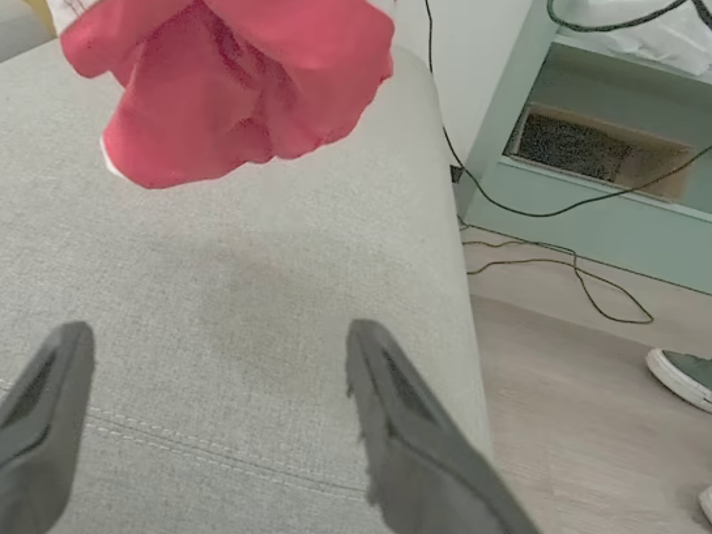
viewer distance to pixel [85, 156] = 18.9 inches
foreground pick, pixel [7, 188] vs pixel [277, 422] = Pixel [277, 422]
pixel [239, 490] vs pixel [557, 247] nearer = Pixel [239, 490]
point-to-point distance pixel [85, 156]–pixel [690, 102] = 54.4 inches
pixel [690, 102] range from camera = 58.5 inches
